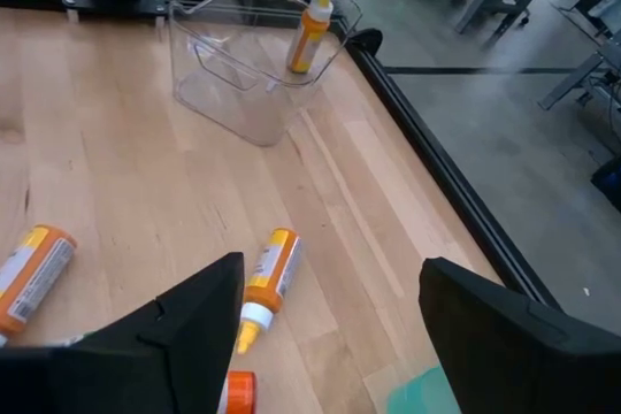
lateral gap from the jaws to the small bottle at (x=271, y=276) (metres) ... 0.04 left
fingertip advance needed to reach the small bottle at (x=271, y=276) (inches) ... 8
